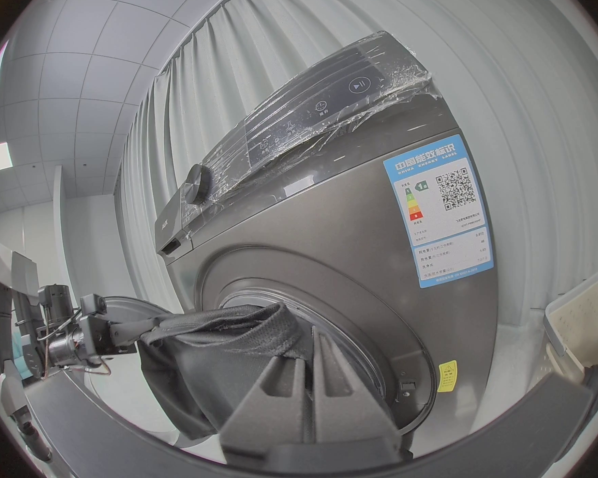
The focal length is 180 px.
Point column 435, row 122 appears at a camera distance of 9.5cm.
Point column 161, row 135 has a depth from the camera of 108.7cm.
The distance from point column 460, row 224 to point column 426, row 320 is 8.9cm.
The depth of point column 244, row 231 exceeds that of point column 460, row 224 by 10.5cm.
